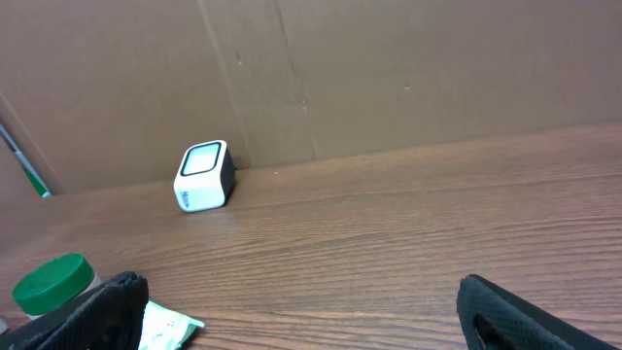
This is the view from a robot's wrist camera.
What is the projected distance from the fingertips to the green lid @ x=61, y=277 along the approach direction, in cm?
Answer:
Something like 17.4 centimetres.
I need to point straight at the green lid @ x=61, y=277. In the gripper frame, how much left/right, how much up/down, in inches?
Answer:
Move 10.0 inches left and 6.3 inches down.
